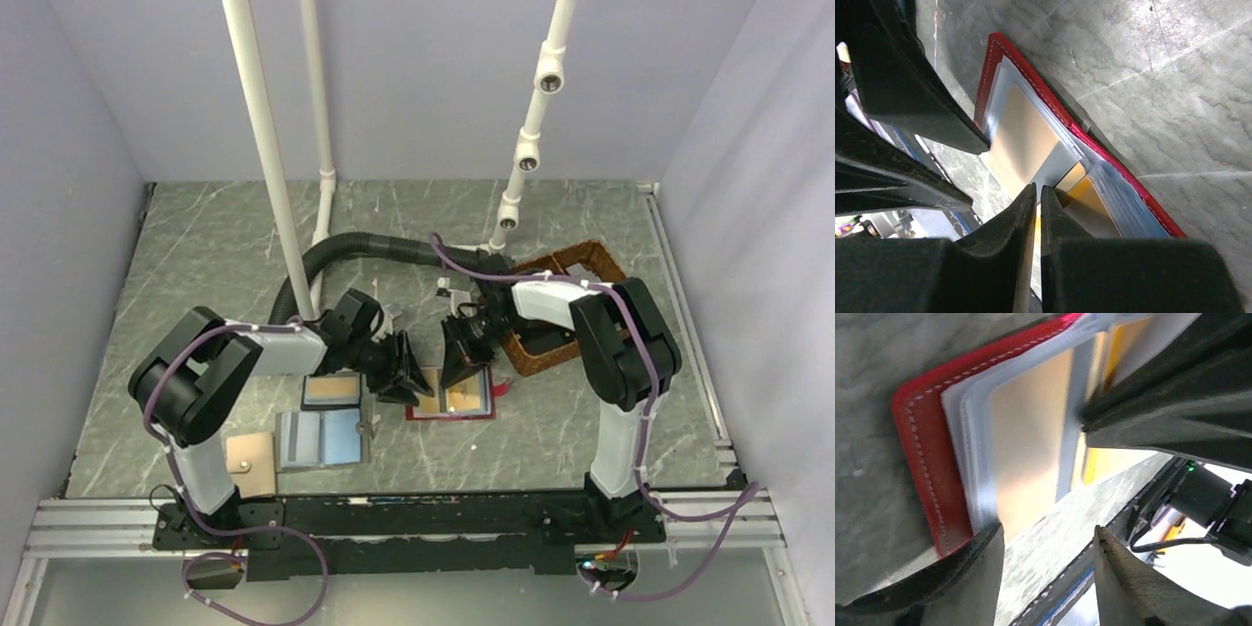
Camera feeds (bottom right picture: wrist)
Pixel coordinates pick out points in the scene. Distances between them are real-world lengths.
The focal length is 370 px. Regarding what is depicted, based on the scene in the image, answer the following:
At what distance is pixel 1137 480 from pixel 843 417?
0.28 metres

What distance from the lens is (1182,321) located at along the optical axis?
6.54 inches

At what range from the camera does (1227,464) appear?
14.1cm

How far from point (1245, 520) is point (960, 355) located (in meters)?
0.37

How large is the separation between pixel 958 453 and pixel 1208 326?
0.09 meters

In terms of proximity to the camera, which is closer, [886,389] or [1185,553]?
[886,389]

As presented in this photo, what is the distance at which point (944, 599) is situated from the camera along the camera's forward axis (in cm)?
7.6

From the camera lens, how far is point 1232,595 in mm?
842

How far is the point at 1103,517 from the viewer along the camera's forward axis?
0.31 meters

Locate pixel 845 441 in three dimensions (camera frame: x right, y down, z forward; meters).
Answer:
(-0.046, -0.006, 0.089)

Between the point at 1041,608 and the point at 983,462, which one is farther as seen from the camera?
the point at 1041,608

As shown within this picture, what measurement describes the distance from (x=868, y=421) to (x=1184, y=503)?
39.5 cm

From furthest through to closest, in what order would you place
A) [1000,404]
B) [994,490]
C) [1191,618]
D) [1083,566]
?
[1083,566] → [994,490] → [1000,404] → [1191,618]

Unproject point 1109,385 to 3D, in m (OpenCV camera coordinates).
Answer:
(0.028, -0.035, 0.154)

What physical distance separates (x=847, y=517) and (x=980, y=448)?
4.2 centimetres

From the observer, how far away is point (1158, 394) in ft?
0.40

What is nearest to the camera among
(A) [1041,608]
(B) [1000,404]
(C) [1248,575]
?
(B) [1000,404]

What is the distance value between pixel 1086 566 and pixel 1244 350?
0.29 m

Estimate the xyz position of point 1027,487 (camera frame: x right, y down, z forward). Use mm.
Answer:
(-6, 8, 155)

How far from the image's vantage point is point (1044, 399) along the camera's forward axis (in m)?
0.13

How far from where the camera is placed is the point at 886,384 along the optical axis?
8.9 cm

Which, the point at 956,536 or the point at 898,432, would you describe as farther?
the point at 956,536

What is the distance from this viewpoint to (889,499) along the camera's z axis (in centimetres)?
11.0
